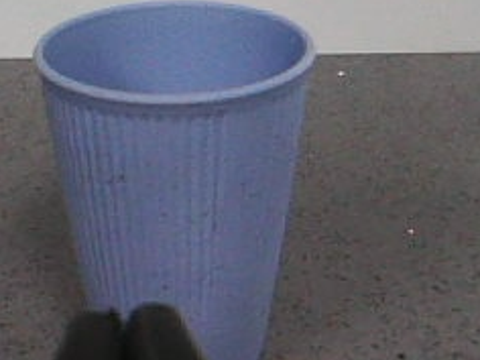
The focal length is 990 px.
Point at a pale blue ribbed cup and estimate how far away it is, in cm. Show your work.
Location: (163, 169)
Endpoints: (57, 165), (290, 203)
Apparent span = √((290 - 57)² + (203 - 165)²) = 236 px
Actual span ≈ 6.9 cm
Depth = focal length · actual span / apparent span = 990 · 6.9 / 236 = 28.9 cm
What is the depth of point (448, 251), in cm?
37.8
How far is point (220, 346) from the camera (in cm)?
29.9
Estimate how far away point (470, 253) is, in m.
0.376
